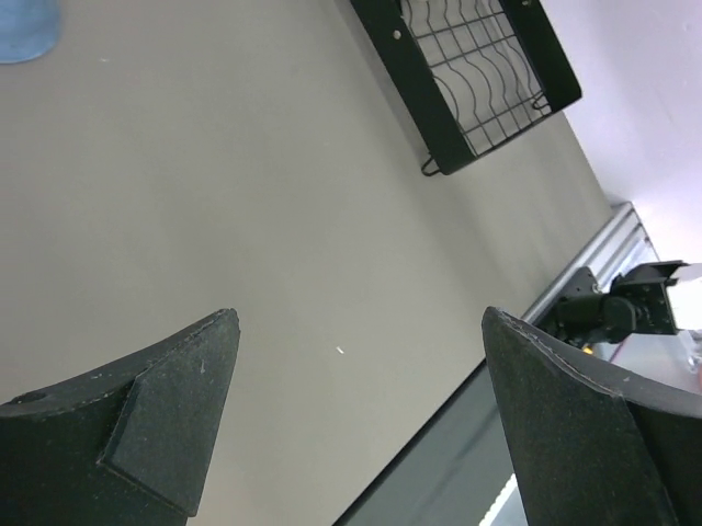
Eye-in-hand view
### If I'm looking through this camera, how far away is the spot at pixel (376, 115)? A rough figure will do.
19 in.

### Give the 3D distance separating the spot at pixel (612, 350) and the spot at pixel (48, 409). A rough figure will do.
29 in.

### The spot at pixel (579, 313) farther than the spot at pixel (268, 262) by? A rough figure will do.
6 in.

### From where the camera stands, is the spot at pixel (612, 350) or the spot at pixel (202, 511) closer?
The spot at pixel (202, 511).

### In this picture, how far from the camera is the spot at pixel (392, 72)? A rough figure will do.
19 in.

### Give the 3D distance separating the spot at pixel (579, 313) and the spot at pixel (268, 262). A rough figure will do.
16 in.

